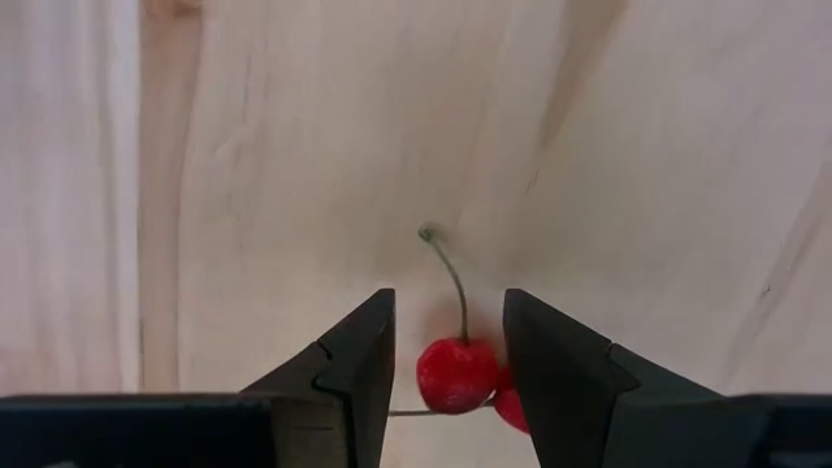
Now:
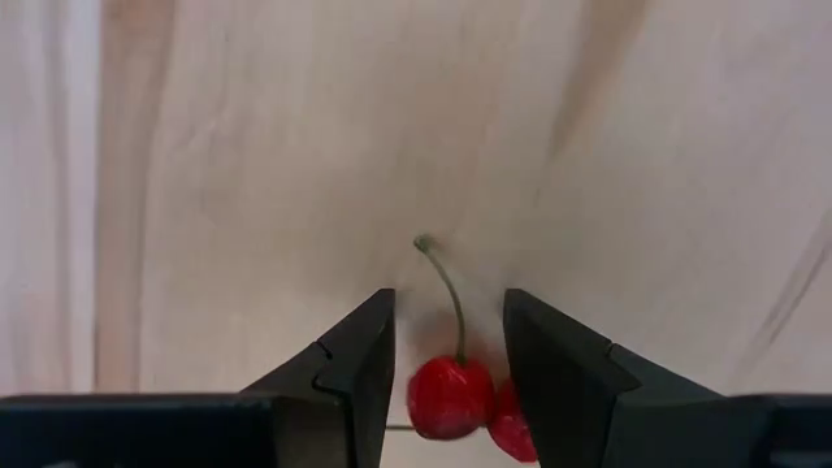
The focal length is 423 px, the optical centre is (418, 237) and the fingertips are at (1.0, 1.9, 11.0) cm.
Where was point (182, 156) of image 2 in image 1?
[212, 163]
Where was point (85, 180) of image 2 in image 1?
[128, 189]
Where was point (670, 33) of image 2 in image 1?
[647, 30]
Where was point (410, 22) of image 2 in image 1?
[409, 32]
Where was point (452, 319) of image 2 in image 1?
[456, 303]
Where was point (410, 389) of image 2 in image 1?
[419, 368]
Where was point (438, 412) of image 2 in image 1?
[445, 389]
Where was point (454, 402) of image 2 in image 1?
[460, 378]
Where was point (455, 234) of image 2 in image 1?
[458, 223]
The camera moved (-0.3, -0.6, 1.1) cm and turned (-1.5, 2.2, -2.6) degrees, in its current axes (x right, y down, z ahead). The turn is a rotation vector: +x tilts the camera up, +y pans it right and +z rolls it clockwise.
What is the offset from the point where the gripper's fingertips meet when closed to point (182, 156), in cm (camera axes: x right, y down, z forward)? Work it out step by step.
In image 1: (212, 163)
Lens distortion: small
With the camera's turn undone = (212, 163) rotated by (1.5, -2.2, 2.6) degrees = (194, 140)
Shift in y = 140 - 156 = -16 px
Pixels from centre = 140 - 237 = -97 px
Depth = (focal length * move down - pixels from centre * move ahead) / shift = (423 * (-0.6) - (-97) * 1.1) / (-16) = (-253.8 - (-106.7)) / (-16) = -147.1 / (-16) = 9.2 cm
Right of the camera = (x - centre x) * depth / focal length = (182 - 418) * 9.2 / 423 = -5.1 cm
Down from the camera = (y - centre y) * depth / focal length = (156 - 237) * 9.2 / 423 = -1.8 cm
Offset = (right, down, depth) - fingertips = (-5.1, -1.8, 9.2) - (1.0, 1.9, 11.0) = (-6.1, -3.7, -1.8) cm
Is that point where the fingertips would close? no
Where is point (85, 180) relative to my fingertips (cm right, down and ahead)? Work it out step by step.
In image 1: (128, 189)
Lens distortion: small
With the camera's turn undone = (128, 189) rotated by (1.5, -2.2, 2.6) degrees = (105, 162)
Shift in x = 105 - 85 = 20 px
Pixels from centre = 105 - 418 = -313 px
Depth = (focal length * move right - pixels from centre * move ahead) / shift = (423 * (-0.3) - (-313) * 1.1) / 20 = (-126.9 - (-344.3)) / 20 = 217.4 / 20 = 10.9 cm
Right of the camera = (x - centre x) * depth / focal length = (85 - 418) * 10.9 / 423 = -8.6 cm
Down from the camera = (y - centre y) * depth / focal length = (180 - 237) * 10.9 / 423 = -1.5 cm
Offset = (right, down, depth) - fingertips = (-8.6, -1.5, 10.9) - (1.0, 1.9, 11.0) = (-9.6, -3.4, -0.1) cm
Is that point where the fingertips would close? no
